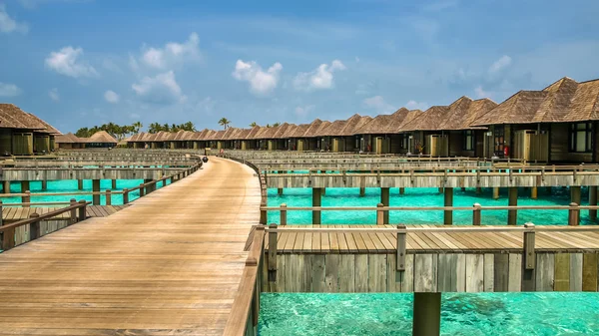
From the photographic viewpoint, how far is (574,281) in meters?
9.91

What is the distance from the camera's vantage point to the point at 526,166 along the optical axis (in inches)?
1283

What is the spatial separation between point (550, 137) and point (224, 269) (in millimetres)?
34816

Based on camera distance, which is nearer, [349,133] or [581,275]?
[581,275]

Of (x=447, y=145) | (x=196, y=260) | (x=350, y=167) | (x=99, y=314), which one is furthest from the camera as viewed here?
(x=447, y=145)

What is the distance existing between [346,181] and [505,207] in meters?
12.9

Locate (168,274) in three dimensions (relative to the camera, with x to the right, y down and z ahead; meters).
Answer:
(-2.25, 1.83, 7.96)

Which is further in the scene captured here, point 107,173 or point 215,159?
point 215,159

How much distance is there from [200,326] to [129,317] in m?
1.03

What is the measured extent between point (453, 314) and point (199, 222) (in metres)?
8.89

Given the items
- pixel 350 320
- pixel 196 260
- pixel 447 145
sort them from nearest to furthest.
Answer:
pixel 196 260
pixel 350 320
pixel 447 145

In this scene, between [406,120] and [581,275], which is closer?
[581,275]

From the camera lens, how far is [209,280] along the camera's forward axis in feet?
25.0

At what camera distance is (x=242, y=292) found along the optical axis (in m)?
5.96

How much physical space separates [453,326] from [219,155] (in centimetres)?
5838

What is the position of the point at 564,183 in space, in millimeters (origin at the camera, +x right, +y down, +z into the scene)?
(15075, 908, 26484)

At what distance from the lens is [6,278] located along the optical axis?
7.68 m

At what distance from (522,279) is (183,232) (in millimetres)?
7820

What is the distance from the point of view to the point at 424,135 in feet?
170

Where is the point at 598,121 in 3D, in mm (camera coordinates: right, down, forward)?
(20807, -3265, 32406)

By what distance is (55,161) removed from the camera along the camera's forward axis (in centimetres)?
3947

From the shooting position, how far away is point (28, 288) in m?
7.22

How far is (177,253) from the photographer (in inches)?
370
